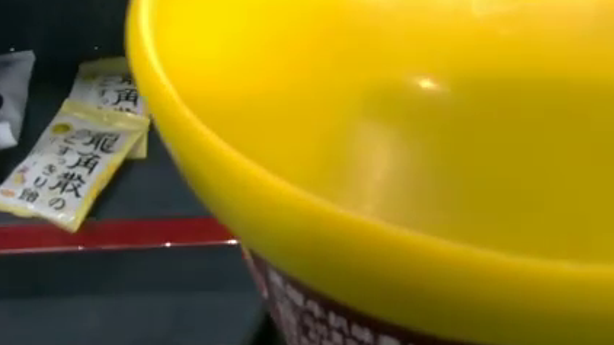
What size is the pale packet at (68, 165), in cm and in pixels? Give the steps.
Physical span ~ 18.4 cm
Edge pixels: (31, 216), (108, 110)
Apparent span = sqrt((108 - 31)**2 + (216 - 110)**2) = 131 px
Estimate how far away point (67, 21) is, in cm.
69.6
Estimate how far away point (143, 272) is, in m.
1.013
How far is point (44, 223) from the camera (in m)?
0.612
